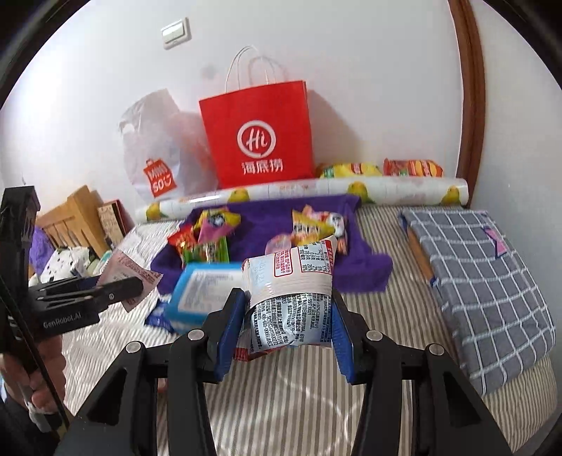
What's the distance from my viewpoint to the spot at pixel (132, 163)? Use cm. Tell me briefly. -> Looks like 44.2cm.
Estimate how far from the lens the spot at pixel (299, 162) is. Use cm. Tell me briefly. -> 44.7cm from the camera.
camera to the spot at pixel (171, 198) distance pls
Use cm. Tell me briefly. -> That's 49.0cm.
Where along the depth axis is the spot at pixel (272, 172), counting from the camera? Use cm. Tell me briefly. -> Roughly 46.8cm from the viewpoint.
